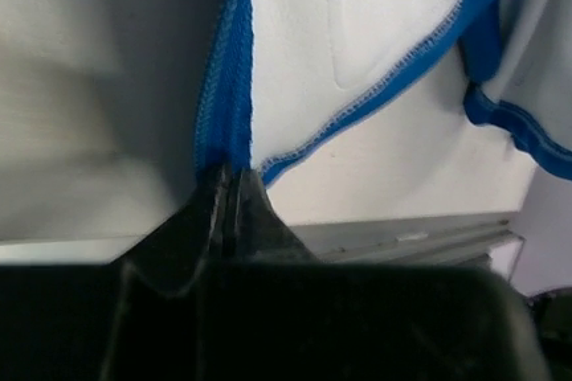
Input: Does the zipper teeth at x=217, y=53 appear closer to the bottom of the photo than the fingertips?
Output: No
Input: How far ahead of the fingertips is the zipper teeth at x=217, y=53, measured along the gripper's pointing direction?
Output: 9 mm
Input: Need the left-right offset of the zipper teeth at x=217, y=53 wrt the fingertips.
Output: Left 3 mm
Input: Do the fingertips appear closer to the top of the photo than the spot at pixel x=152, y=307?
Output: Yes
